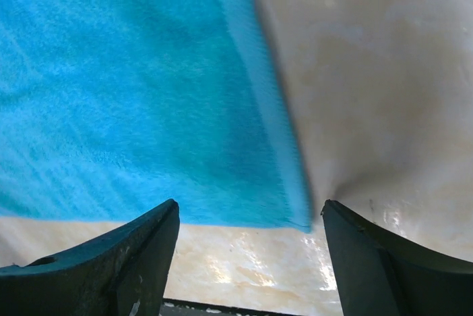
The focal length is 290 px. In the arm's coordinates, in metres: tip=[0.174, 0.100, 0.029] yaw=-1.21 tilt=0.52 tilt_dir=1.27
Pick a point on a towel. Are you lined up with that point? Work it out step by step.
Towel: pixel (133, 115)
Where the gripper would land: (268, 183)
Offset right in the picture ≈ -0.089 m
Offset up in the picture ≈ 0.026 m
Picture right, in the arm's axes = (cos(yaw), sin(yaw)) = (cos(-1.21), sin(-1.21)) = (0.353, -0.936)
Picture up, in the arm's axes = (-sin(yaw), cos(yaw)) = (0.936, 0.353)
Move = offset right × picture right + offset up × picture up = -0.089 × (0.353, -0.936) + 0.026 × (0.936, 0.353) = (-0.007, 0.092) m
New position = tip + move = (0.174, 0.100) + (-0.007, 0.092) = (0.167, 0.192) m
Length of the move = √((-0.007)² + 0.092²) = 0.092 m
Lined up (within 0.02 m)? 0.092 ≥ 0.02, so no
